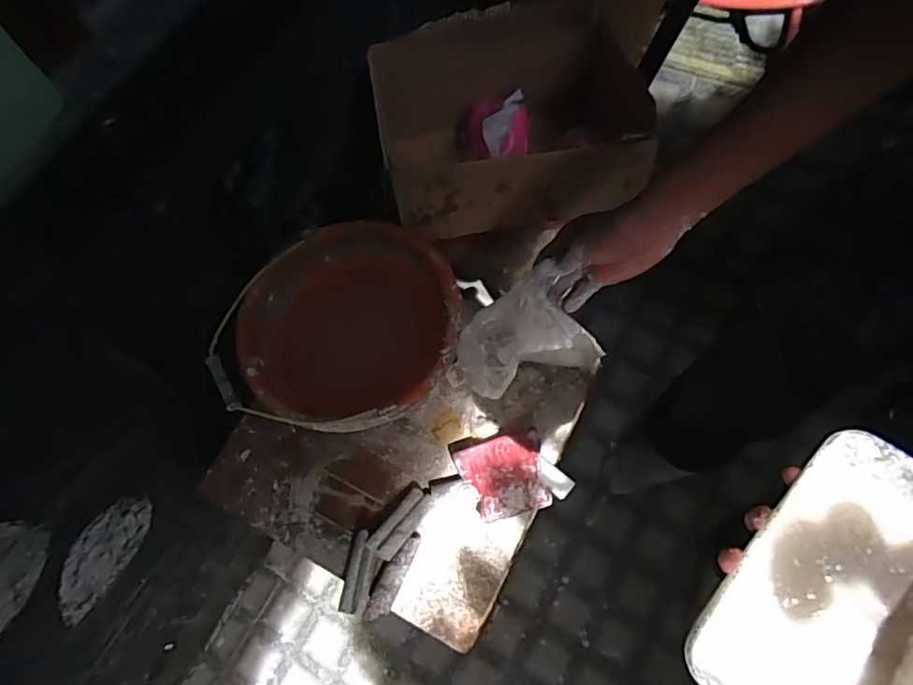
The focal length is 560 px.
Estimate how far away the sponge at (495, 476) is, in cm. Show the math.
Edge pixels: (453, 464), (539, 442)
True size ≈ 12.4 cm
Size in the image = √((539 - 453)² + (464 - 442)²) = 89 px
Depth = focal length · true size / size in the image = 560 · 12.4 / 89 = 78.0 cm
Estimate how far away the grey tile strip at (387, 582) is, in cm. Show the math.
Edge pixels: (414, 534), (375, 619)
True size ≈ 12.5 cm
Size in the image = √((414 - 375)² + (619 - 534)²) = 94 px
Depth = focal length · true size / size in the image = 560 · 12.5 / 94 = 74.5 cm
